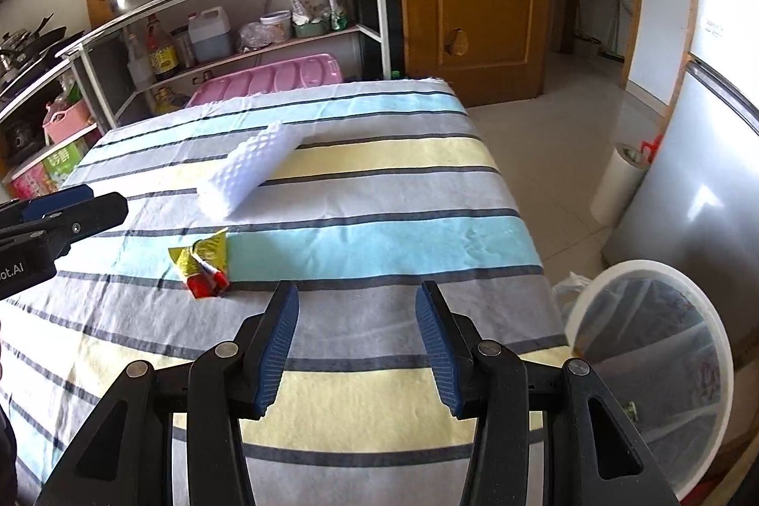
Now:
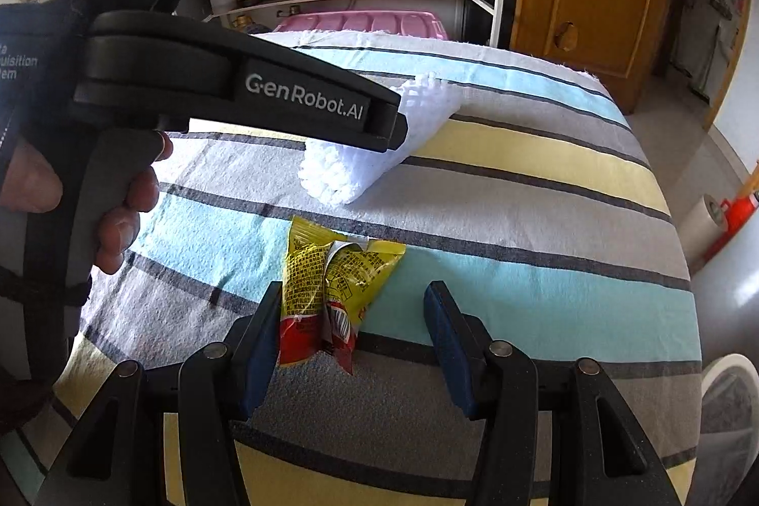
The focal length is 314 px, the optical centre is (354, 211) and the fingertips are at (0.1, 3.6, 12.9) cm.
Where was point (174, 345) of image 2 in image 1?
[139, 316]
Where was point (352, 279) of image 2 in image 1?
[207, 255]
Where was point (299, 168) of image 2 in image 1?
[199, 203]
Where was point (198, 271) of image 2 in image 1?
[149, 273]
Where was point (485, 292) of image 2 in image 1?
[308, 247]
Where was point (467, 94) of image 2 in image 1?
[315, 127]
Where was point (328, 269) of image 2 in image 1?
[194, 253]
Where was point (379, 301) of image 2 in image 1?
[231, 262]
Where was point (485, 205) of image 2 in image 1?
[313, 198]
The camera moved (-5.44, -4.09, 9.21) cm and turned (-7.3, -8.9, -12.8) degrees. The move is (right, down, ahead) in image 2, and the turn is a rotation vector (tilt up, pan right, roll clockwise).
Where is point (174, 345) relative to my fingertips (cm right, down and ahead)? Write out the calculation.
Match in image 1: (139, 316)
Lens distortion: large, but it mostly cancels out here
Without the rotation = (139, 316) rotated by (7.3, 8.9, 12.8) degrees = (197, 227)
Disparity in y = 227 − 345 = -118 px
Pixels from centre = 227 − 211 = 16 px
Depth = (focal length × move down − pixels from centre × move ahead) ÷ disparity = (314 × (-4.09) − 16 × 9.21) ÷ (-118) = (-1284.26 − 147.36) ÷ (-118) = -1431.62 ÷ (-118) = 12.1 cm
Right of the camera ≈ -8.6 cm
Down from the camera ≈ 6.3 cm
Offset = (right, down, depth) − fingertips = (-8.6, 6.3, 12.1) − (0.1, 3.6, 12.9) = (-8.7, 2.7, -0.8) cm
Between the fingers? no
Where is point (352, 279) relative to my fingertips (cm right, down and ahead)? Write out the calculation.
Match in image 1: (207, 255)
Lens distortion: small
Without the rotation = (207, 255) rotated by (7.3, 8.9, 12.8) degrees = (262, 187)
Disparity in y = 187 − 279 = -92 px
Pixels from centre = 187 − 211 = -24 px
Depth = (focal length × move down − pixels from centre × move ahead) ÷ disparity = (314 × (-4.09) − (-24) × 9.21) ÷ (-92) = (-1284.26 − (-221.04)) ÷ (-92) = -1063.22 ÷ (-92) = 11.6 cm
Right of the camera = (x − centre x) × depth ÷ focal length = (352 − 354) × 11.6 ÷ 314 = -0.1 cm
Down from the camera = (y − centre y) × depth ÷ focal length = (279 − 211) × 11.6 ÷ 314 = 2.5 cm
Offset = (right, down, depth) − fingertips = (-0.1, 2.5, 11.6) − (0.1, 3.6, 12.9) = (-0.2, -1.1, -1.3) cm
Between the fingers? maybe
